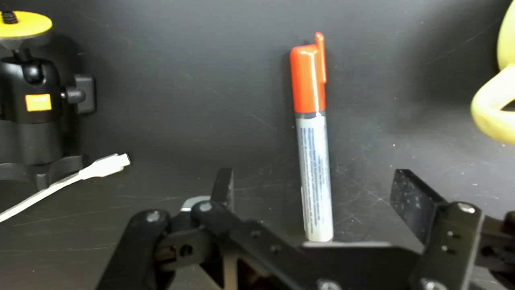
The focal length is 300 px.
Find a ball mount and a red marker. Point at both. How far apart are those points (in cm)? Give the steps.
Ball mount: pixel (40, 138), depth ≈ 16.8 cm
Red marker: pixel (313, 153), depth ≈ 17.6 cm
Gap in the image plane ≈ 15.7 cm
Depth gap = 17.6 − 16.8 = 0.8 cm
Distance = √(gap in the image plane² + depth gap²) = √(15.7² + 0.8²) = 15.7 cm
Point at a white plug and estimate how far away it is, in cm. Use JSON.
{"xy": [104, 166], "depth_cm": 19.9}
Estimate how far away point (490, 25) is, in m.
0.164
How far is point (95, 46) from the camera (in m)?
0.183
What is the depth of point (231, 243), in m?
0.090
